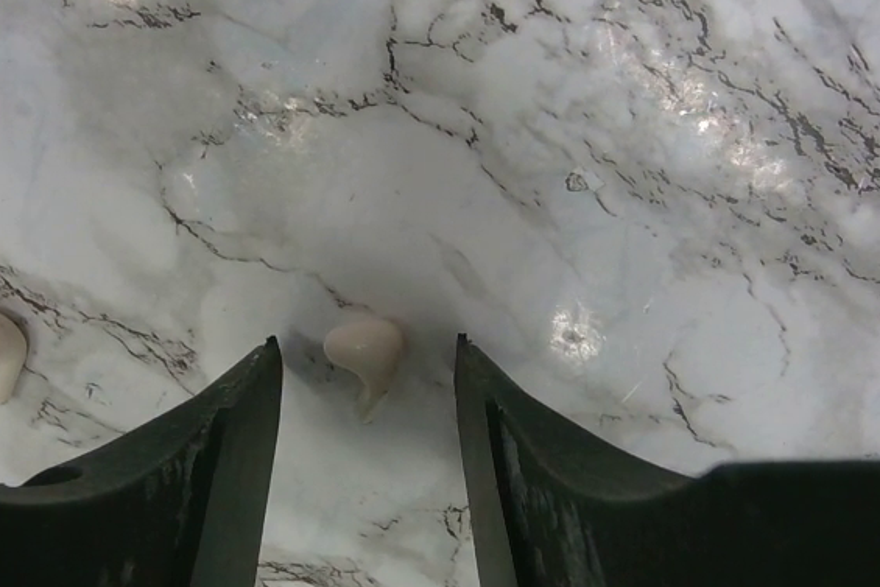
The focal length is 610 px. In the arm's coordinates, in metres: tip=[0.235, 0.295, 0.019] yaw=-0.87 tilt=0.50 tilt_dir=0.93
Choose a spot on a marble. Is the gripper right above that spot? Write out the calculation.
Marble: at (591, 87)
Spot straight below the gripper: (369, 351)
Offset right in the image ≈ 0.046 m
Offset up in the image ≈ 0.063 m
Image right, in the arm's axes = (cos(yaw), sin(yaw)) = (cos(-0.87), sin(-0.87)) = (0.645, -0.764)
Image up, in the arm's axes = (-sin(yaw), cos(yaw)) = (0.764, 0.645)
Move = offset right × image right + offset up × image up = 0.046 × (0.645, -0.764) + 0.063 × (0.764, 0.645) = (0.078, 0.005) m
Goal = tip + move = (0.235, 0.295) + (0.078, 0.005) = (0.313, 0.300) m
Length of the move = √(0.078² + 0.005²) = 0.078 m
Lined up (within 0.02 m)? 0.078 ≥ 0.02, so no
